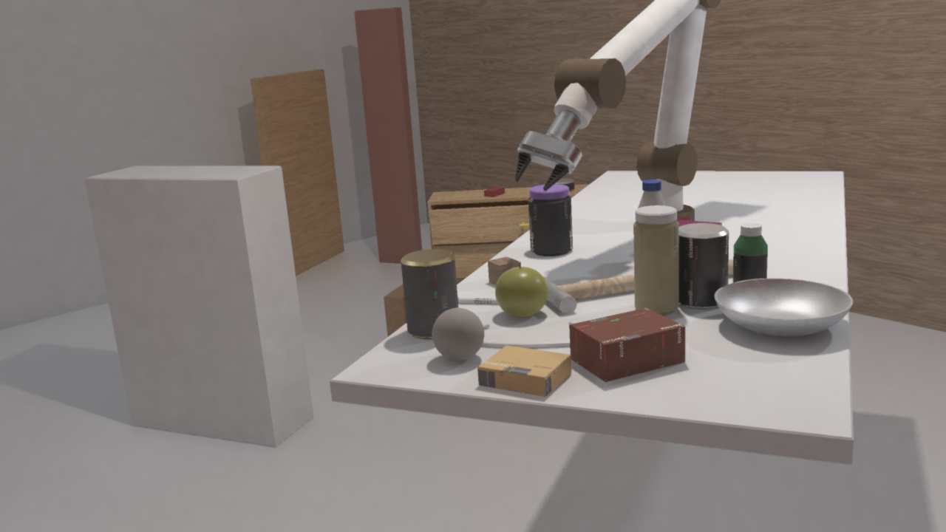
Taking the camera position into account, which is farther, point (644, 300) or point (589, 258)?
point (589, 258)

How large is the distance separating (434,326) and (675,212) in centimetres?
37.1

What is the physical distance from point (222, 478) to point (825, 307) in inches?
74.36

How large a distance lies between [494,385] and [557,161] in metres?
0.468

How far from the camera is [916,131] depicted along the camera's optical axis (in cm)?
309.0

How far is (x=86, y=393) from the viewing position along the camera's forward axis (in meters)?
3.160

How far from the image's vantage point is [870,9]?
3.114m

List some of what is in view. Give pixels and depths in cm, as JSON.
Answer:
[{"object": "bottle", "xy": [750, 253], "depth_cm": 123.7}, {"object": "can", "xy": [702, 264], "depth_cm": 118.5}]

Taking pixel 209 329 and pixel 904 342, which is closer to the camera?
pixel 209 329

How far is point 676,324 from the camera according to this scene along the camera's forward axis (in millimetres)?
1027

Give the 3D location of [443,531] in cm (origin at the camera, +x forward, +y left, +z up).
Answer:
(214.5, 7.4, -67.0)

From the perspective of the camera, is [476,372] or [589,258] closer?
[476,372]

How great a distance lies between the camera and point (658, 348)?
1.010 m

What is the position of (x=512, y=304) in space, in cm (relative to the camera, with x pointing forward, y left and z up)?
(119.6, -5.6, -5.3)

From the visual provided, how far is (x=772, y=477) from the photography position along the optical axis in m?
2.285

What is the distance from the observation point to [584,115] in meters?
1.358

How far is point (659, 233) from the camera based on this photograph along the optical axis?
115.5 cm

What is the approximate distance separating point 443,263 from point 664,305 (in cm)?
31.5
